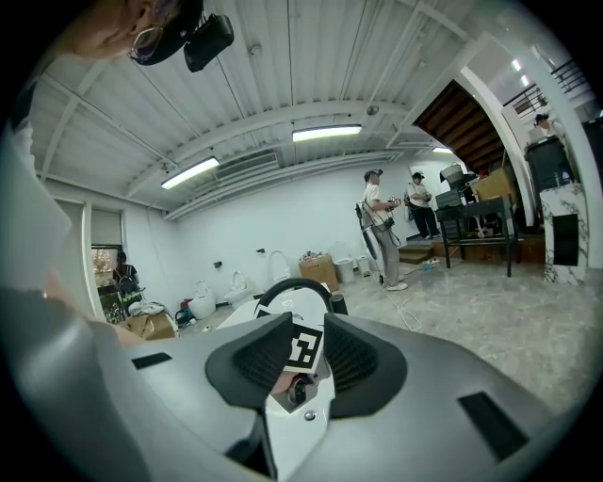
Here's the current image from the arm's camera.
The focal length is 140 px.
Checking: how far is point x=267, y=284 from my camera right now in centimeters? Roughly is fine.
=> 386 cm.
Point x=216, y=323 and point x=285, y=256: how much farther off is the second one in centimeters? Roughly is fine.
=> 123 cm.
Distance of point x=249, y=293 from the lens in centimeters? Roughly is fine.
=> 350 cm.
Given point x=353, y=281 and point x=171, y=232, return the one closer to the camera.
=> Point x=353, y=281.
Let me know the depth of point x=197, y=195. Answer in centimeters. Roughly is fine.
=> 345 cm.
